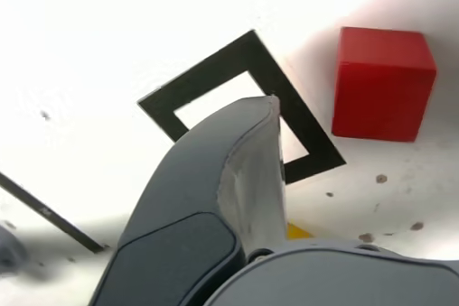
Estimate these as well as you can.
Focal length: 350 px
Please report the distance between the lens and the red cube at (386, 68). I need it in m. 0.147 metres
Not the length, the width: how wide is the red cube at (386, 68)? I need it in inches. 1.6 inches
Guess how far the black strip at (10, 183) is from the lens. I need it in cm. 31.1 centimetres
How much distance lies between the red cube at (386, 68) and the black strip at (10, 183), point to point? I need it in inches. 13.2 inches
